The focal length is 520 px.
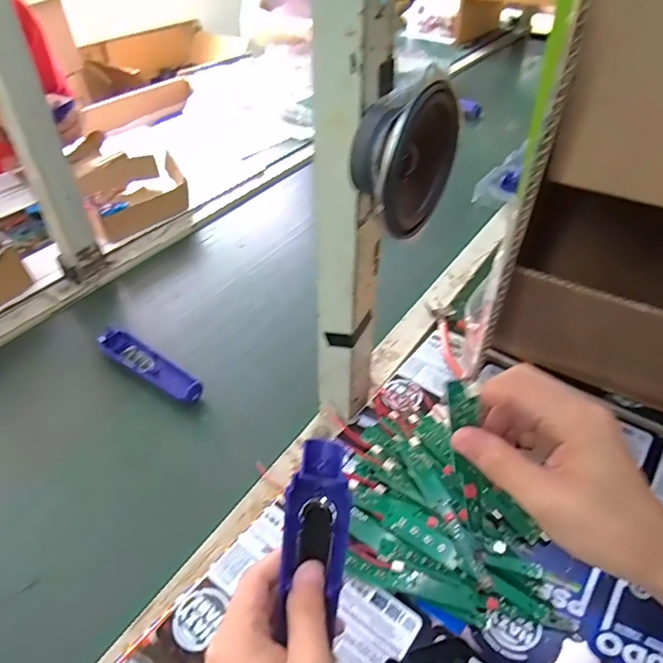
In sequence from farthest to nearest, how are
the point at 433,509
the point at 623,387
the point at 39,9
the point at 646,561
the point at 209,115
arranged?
the point at 39,9
the point at 209,115
the point at 623,387
the point at 433,509
the point at 646,561

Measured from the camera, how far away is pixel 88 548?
1.579 ft

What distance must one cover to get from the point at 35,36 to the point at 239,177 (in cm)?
53.1

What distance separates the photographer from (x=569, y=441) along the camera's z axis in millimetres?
274

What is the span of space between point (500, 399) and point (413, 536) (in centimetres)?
19.1

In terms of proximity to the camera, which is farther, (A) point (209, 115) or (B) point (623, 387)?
(A) point (209, 115)

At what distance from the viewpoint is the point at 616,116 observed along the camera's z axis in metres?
0.517

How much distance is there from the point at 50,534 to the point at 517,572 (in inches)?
16.12

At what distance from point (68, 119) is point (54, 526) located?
0.747 m

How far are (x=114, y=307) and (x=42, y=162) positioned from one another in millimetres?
212

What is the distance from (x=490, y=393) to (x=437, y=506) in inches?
7.24

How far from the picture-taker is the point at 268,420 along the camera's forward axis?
591 millimetres

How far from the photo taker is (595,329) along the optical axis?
0.484 meters

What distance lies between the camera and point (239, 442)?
22.69 inches

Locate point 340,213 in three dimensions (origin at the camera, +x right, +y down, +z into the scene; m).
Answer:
(0.007, -0.089, 0.389)

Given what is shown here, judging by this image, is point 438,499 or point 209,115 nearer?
point 438,499

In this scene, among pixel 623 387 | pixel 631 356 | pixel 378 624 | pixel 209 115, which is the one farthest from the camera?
pixel 209 115

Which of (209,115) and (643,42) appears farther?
(209,115)

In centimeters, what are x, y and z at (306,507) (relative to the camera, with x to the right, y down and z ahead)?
(-1.6, 10.9, 32.1)

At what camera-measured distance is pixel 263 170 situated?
3.301 ft

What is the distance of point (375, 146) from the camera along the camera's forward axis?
325 millimetres

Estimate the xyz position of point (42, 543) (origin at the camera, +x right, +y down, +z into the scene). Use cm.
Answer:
(-26.0, 19.1, 46.6)

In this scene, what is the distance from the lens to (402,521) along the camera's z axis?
0.440 metres
